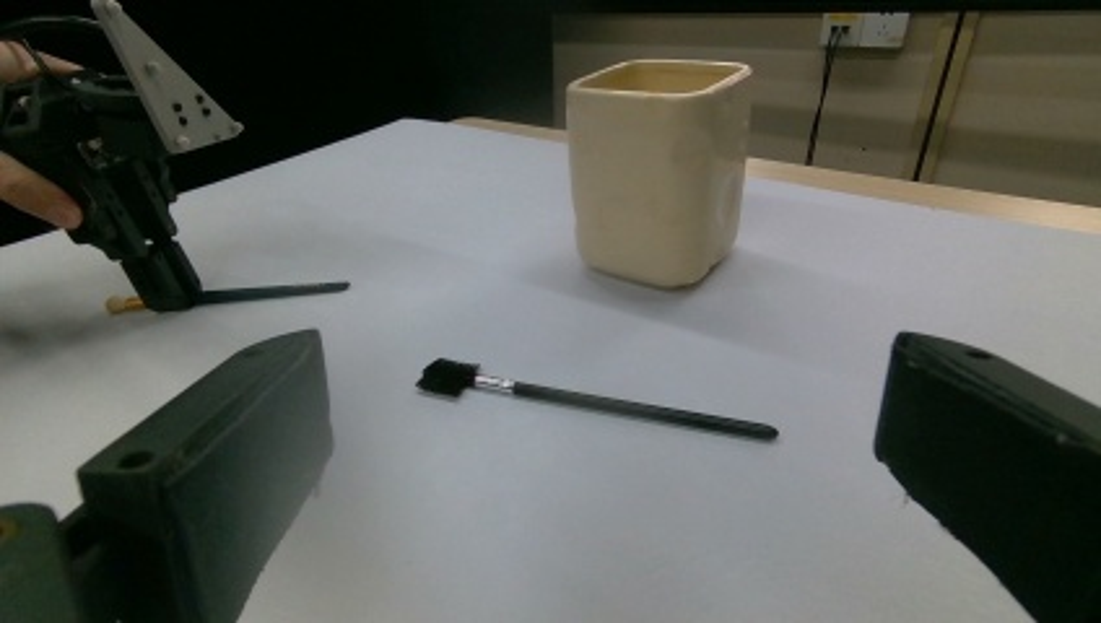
The depth of the brush seen at (x=447, y=375) is 27.5 cm.
For the cup seen at (x=655, y=110), the width is 9.6 cm.
From the viewpoint of this photo, the cup seen at (x=655, y=110) is 26.7 cm away.
The maximum extent of the cup seen at (x=655, y=110) is roughly 13.5 cm.
The vector from the brush seen at (x=447, y=375) to the cup seen at (x=655, y=110) has a length of 16.1 cm.
